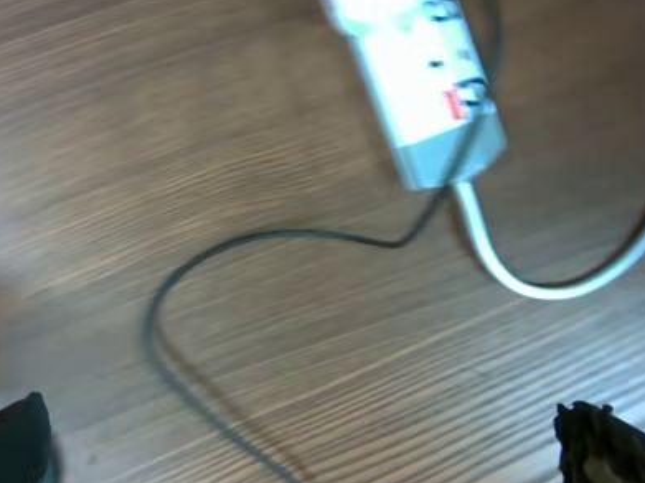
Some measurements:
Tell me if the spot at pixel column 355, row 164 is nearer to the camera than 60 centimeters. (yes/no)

yes

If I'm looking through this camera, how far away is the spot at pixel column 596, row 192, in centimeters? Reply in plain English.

The spot at pixel column 596, row 192 is at a depth of 37.3 centimeters.

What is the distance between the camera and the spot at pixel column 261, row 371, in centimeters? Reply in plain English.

The range from the camera to the spot at pixel column 261, row 371 is 34.2 centimeters.

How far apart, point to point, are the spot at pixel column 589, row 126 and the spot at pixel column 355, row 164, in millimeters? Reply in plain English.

The straight-line distance between the spot at pixel column 589, row 126 and the spot at pixel column 355, row 164 is 167 millimeters.

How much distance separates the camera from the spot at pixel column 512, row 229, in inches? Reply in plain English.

From where the picture was taken, the spot at pixel column 512, row 229 is about 14.3 inches away.

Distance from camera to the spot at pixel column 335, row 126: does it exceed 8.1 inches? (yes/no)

yes

